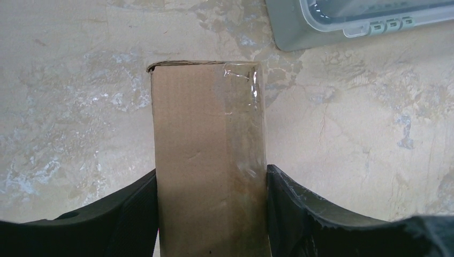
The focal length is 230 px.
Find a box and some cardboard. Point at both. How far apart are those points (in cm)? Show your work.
Box: pixel (312, 23), depth ≈ 21.9 cm
Cardboard: pixel (209, 115), depth ≈ 12.2 cm
Offset in the image plane ≈ 13.1 cm
Depth offset = 21.9 − 12.2 = 9.7 cm
Total distance = √(offset in the image plane² + depth offset²) = √(13.1² + 9.7²) = 16.3 cm
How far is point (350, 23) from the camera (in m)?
0.22
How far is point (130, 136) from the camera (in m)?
0.29
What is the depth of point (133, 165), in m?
0.29
